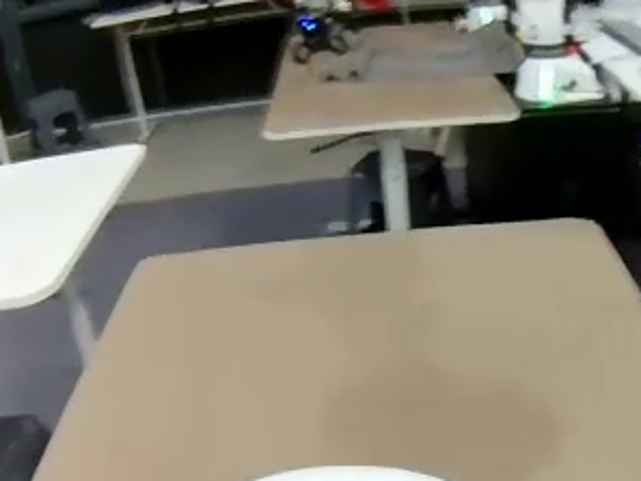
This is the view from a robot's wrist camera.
- estimated depth of point 100,203: 1.3 m
- distant one of point 277,48, point 583,242: Point 277,48
- sensor-to-point 26,139 distance: 4.7 m
- point 465,83 distance to camera: 2.1 m
- point 244,139 depth: 4.4 m
- lens-to-point 240,292 distance: 0.9 m
